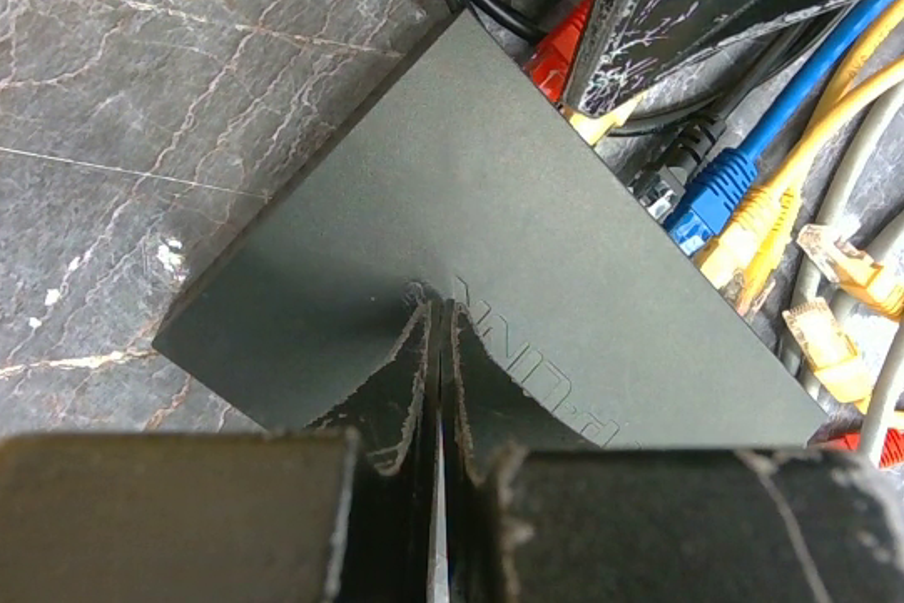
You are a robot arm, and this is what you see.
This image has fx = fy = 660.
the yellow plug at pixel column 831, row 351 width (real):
1.3 cm
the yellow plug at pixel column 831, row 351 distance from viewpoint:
18.7 cm
